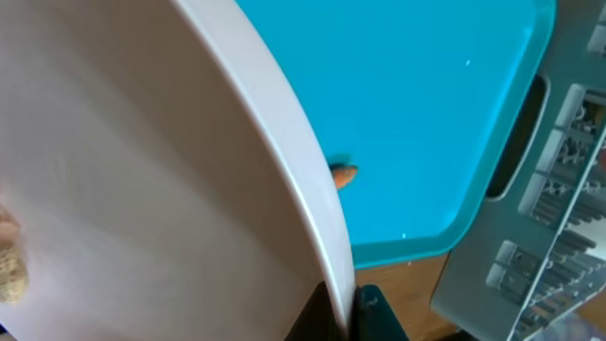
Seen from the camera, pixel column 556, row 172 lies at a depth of 0.458 m.
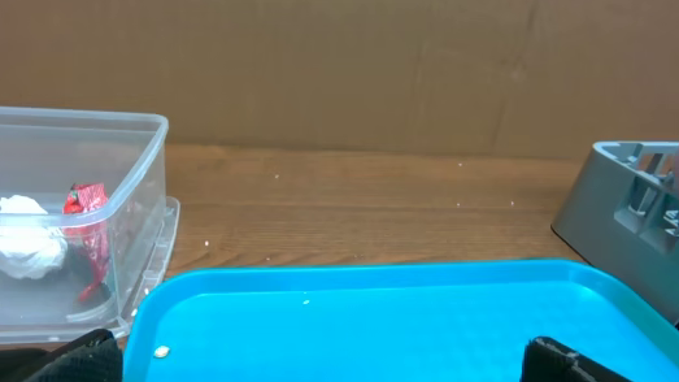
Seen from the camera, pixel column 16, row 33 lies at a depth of 0.488 m.
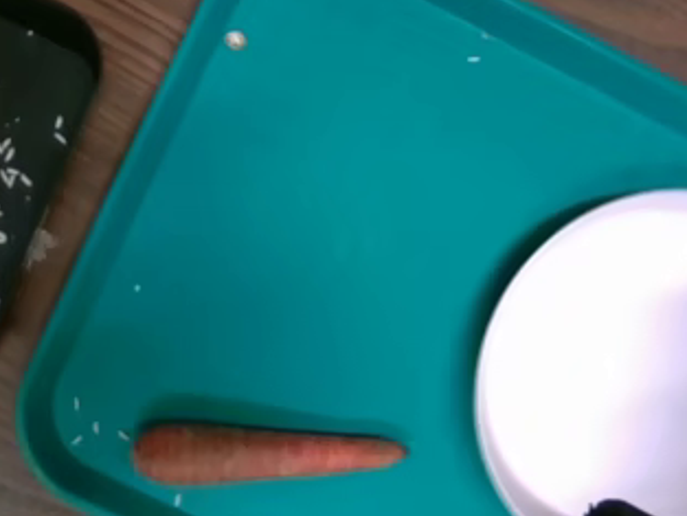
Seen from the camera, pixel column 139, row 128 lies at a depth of 0.330 m.
